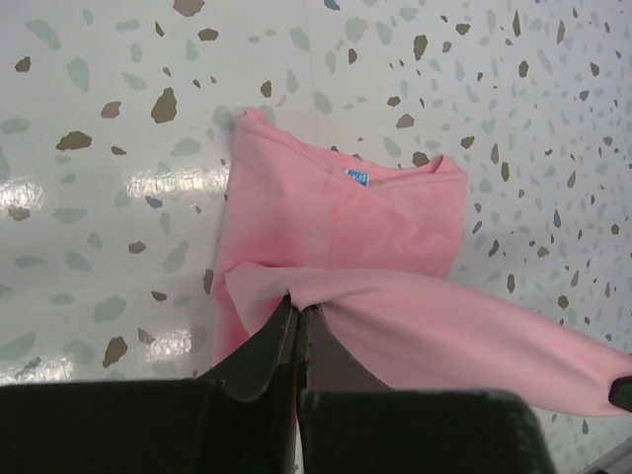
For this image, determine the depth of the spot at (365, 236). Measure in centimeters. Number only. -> 31.8
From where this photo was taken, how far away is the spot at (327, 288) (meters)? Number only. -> 0.140
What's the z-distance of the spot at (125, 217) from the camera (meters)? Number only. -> 0.246
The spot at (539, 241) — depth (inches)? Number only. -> 16.9
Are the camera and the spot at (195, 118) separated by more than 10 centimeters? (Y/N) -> Y
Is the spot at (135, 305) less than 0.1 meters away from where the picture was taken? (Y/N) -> N
